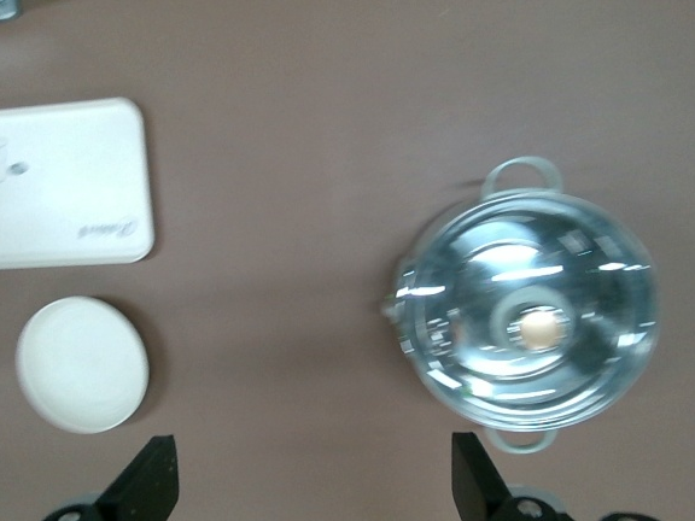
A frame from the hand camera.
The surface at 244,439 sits 661 millimeters from the camera.
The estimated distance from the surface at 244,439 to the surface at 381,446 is 197 millimeters.
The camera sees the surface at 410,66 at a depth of 579 millimeters.
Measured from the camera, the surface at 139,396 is 661 millimeters away.
